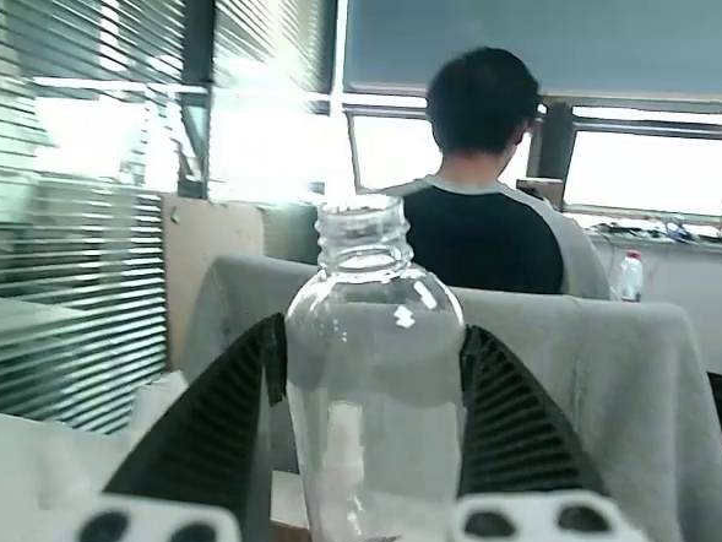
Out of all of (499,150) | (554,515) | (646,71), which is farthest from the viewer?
(646,71)

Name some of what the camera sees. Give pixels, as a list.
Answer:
- upright clear bottle [374,348]

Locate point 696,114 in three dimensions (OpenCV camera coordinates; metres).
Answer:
(1.300, -0.605, 2.115)

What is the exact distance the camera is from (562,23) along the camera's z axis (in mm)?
2135

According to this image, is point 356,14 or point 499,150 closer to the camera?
point 499,150

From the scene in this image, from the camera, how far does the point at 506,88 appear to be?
0.804 meters

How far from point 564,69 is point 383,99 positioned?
719mm

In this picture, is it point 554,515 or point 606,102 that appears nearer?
point 554,515

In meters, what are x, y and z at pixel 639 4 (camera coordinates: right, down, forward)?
(1.060, -1.016, 2.089)

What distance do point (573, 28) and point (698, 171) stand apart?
747mm

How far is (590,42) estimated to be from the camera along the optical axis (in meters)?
2.125

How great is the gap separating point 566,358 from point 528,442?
0.470 m

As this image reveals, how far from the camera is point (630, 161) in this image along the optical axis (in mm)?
2206

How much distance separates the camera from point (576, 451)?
0.296ft

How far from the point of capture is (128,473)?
0.086m

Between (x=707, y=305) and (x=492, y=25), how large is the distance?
1407 millimetres

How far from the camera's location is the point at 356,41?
2240 millimetres

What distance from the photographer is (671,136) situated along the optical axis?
215.5 cm
